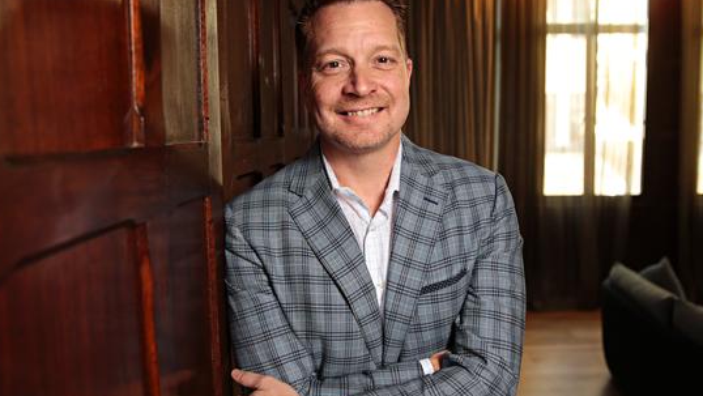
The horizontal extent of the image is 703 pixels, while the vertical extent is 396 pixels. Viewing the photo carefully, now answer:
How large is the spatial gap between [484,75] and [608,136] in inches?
44.5

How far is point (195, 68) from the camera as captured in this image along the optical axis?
0.89 meters

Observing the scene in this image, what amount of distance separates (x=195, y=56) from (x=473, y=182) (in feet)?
2.18

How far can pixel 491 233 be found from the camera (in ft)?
4.19

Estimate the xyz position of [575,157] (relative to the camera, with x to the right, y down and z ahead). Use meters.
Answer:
(1.82, -0.33, 5.00)

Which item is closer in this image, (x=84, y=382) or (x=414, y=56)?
(x=84, y=382)

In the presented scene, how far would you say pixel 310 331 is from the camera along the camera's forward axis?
122cm

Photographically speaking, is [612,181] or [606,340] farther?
[612,181]

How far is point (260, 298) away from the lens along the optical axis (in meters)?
1.20

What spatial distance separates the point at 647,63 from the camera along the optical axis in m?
4.94

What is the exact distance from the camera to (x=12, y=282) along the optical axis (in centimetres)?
41

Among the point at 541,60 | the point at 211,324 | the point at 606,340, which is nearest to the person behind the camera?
the point at 211,324

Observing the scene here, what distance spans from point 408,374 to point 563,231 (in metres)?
4.19

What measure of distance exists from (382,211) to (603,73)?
423 centimetres

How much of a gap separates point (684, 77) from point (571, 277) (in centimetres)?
183

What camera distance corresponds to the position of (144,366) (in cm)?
65

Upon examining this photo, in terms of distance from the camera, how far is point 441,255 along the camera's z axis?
1.25m

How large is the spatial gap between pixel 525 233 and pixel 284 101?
12.1 ft

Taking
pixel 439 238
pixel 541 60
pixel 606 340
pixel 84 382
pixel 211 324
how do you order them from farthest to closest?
1. pixel 541 60
2. pixel 606 340
3. pixel 439 238
4. pixel 211 324
5. pixel 84 382

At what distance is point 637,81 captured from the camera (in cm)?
491

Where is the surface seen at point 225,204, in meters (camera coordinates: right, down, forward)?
(-0.23, 0.01, 1.15)

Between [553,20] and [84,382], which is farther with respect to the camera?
[553,20]

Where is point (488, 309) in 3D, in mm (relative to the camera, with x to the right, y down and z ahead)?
(269, 218, 1222)
